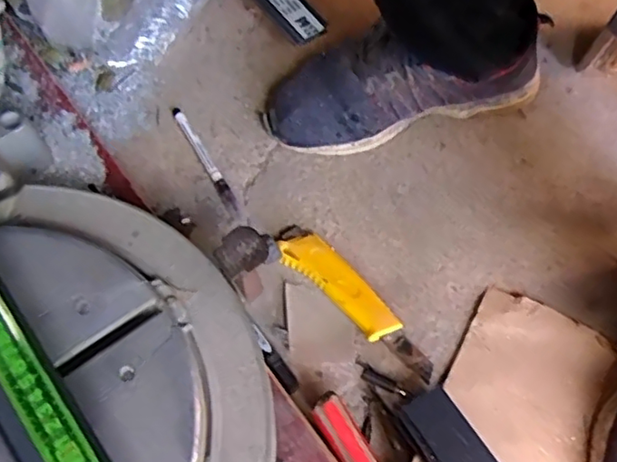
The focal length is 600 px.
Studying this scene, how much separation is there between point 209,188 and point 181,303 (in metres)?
0.18

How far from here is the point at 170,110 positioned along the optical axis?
0.61 m

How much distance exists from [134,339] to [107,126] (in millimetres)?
284

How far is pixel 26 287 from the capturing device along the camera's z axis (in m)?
0.40

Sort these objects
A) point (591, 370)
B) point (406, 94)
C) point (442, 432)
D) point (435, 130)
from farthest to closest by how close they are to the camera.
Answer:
point (435, 130)
point (406, 94)
point (591, 370)
point (442, 432)

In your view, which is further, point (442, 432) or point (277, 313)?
point (277, 313)

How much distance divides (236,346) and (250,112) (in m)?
0.29

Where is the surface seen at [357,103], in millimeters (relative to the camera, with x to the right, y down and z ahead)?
(47, -122, 573)

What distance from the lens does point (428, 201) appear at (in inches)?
23.19

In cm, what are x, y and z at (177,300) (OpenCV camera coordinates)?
(-9.2, 4.9, 42.1)

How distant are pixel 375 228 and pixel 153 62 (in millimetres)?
295

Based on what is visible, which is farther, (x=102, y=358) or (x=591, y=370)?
(x=591, y=370)

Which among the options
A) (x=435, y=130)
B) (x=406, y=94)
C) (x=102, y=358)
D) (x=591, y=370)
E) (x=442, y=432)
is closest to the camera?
(x=102, y=358)

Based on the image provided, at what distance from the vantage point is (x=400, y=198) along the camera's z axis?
0.59 metres

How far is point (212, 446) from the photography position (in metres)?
0.39

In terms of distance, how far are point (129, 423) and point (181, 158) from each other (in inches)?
11.33

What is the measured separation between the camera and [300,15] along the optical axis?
61.0 cm

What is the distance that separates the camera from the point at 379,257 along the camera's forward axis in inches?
21.85

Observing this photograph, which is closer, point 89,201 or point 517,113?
point 89,201

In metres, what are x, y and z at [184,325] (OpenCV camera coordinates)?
(-0.086, 0.066, 0.414)

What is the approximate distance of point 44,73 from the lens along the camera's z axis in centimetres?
58.3

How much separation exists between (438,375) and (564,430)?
0.356ft

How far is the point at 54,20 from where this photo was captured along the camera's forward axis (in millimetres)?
574
